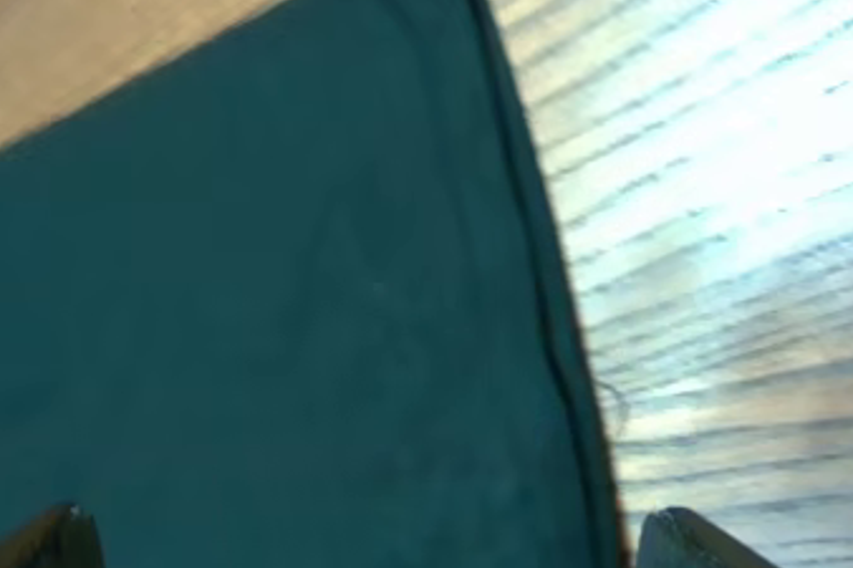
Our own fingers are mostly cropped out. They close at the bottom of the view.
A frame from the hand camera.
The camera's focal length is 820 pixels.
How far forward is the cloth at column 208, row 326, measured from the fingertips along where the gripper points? Approximately 16.9 cm.
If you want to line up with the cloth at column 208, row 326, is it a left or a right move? Left, no doubt.
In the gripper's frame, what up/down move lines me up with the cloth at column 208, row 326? You'd move 6.8 cm down.
